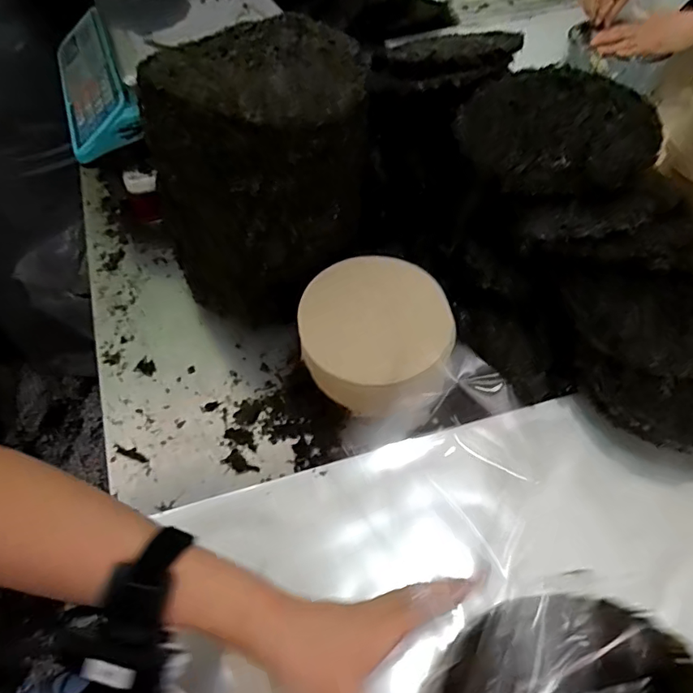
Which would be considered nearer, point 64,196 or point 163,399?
point 163,399

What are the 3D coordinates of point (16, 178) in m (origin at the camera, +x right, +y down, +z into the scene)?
(-0.684, -0.345, 1.102)

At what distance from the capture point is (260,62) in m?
0.485

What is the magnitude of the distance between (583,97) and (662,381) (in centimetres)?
31.8

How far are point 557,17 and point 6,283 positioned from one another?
4.454ft

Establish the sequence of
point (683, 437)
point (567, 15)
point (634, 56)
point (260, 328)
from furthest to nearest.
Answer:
point (567, 15)
point (634, 56)
point (260, 328)
point (683, 437)

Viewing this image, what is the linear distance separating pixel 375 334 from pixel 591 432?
0.798 ft

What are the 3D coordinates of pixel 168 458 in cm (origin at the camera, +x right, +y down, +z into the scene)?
(-17.1, 11.0, 49.2)

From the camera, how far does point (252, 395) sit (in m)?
0.534

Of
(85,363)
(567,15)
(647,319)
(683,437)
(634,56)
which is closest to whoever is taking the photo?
(683,437)

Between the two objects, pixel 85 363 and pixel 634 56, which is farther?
pixel 85 363

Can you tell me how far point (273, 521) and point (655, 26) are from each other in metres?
1.022

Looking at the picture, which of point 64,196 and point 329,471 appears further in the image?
point 64,196

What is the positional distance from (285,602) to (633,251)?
0.429 m

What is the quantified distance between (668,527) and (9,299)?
135.8 centimetres

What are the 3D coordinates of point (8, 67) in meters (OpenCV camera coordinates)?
(-0.617, -0.507, 0.979)

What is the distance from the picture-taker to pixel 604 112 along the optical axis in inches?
20.71

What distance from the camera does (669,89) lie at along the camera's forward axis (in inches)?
35.84

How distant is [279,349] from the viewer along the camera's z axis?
0.571 meters

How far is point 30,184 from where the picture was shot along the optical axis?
111.7 cm

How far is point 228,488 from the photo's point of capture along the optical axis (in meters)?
0.472

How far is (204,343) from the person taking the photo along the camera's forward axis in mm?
584

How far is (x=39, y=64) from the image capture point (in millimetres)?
982
